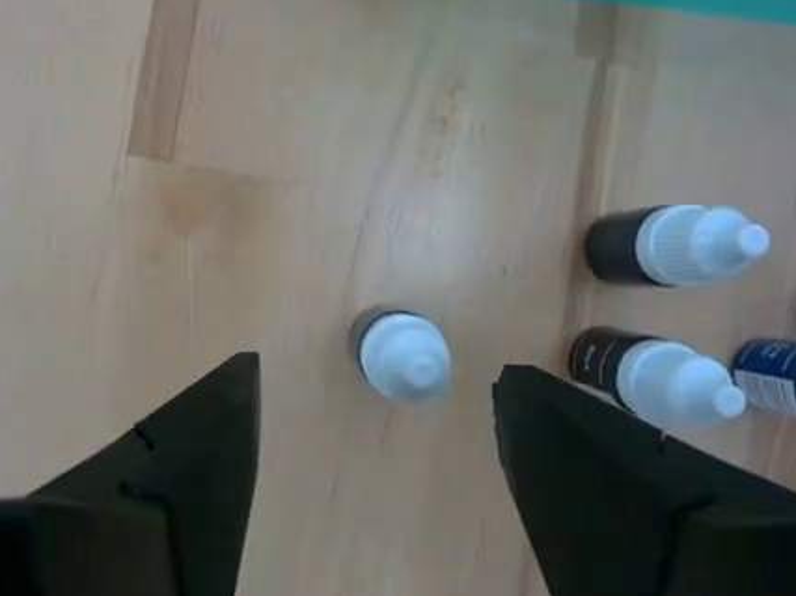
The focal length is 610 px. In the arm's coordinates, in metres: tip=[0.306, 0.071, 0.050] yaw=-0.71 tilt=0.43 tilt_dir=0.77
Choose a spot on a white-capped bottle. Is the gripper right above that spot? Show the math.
White-capped bottle: at (401, 351)
Going straight down, the gripper lands at: (382, 380)
Offset right in the image ≈ 0.003 m
Offset up in the image ≈ 0.005 m
Image right, in the arm's axes = (cos(yaw), sin(yaw)) = (cos(-0.71), sin(-0.71)) = (0.758, -0.652)
Image up, in the arm's axes = (-sin(yaw), cos(yaw)) = (0.652, 0.758)
Move = offset right × image right + offset up × image up = 0.003 × (0.758, -0.652) + 0.005 × (0.652, 0.758) = (0.006, 0.002) m
New position = tip + move = (0.306, 0.071) + (0.006, 0.002) = (0.312, 0.073) m
Length of the move = √(0.006² + 0.002²) = 0.006 m
Lined up (within 0.02 m)? 0.006 < 0.02, so yes
